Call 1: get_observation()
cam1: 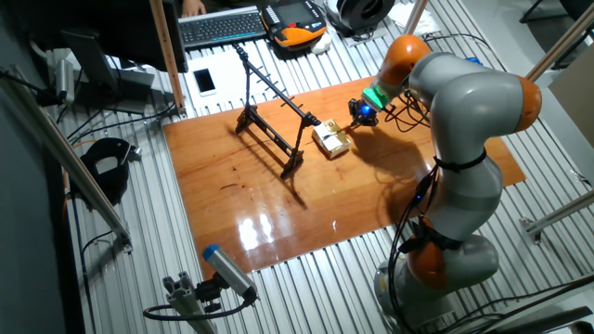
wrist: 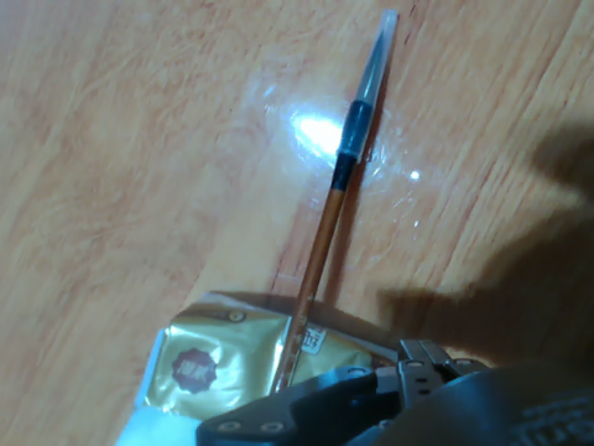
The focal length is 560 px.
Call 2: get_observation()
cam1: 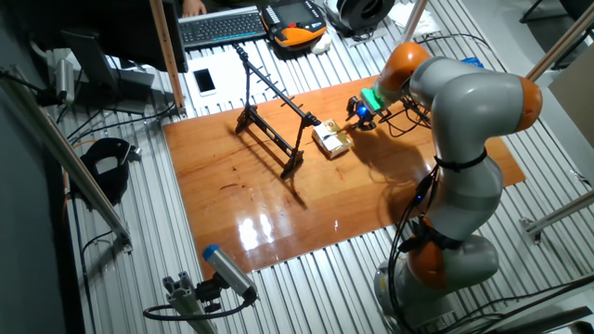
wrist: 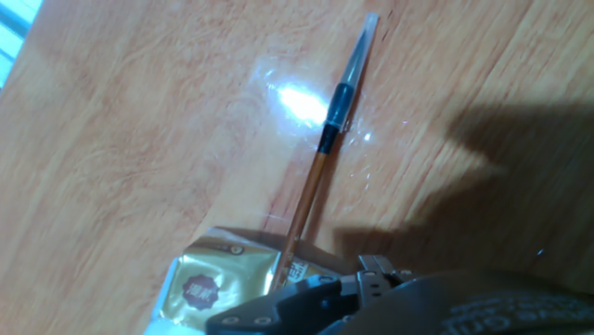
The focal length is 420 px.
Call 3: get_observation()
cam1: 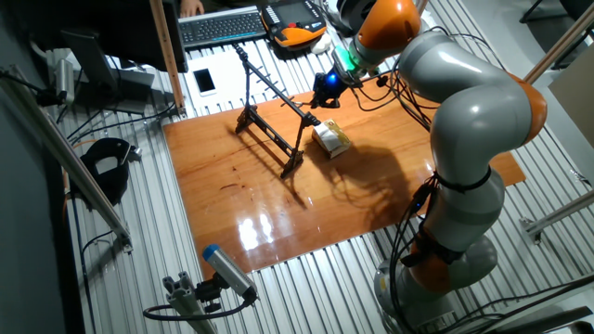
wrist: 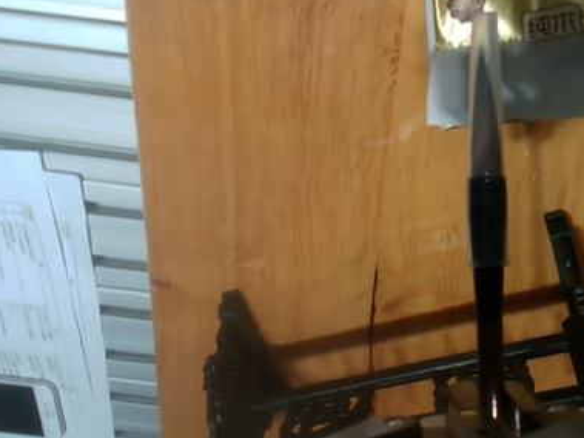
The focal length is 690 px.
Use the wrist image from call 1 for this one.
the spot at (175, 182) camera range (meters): 0.290
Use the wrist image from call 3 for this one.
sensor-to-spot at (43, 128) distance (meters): 0.492
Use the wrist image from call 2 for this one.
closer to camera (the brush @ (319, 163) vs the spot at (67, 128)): brush @ (319, 163)
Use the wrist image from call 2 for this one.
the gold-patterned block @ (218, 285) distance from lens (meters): 0.226
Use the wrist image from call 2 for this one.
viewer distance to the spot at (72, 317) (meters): 0.302
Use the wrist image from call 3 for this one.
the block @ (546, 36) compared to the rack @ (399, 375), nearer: block
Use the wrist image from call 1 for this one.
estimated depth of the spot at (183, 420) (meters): 0.246
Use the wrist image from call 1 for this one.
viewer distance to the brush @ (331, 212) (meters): 0.245
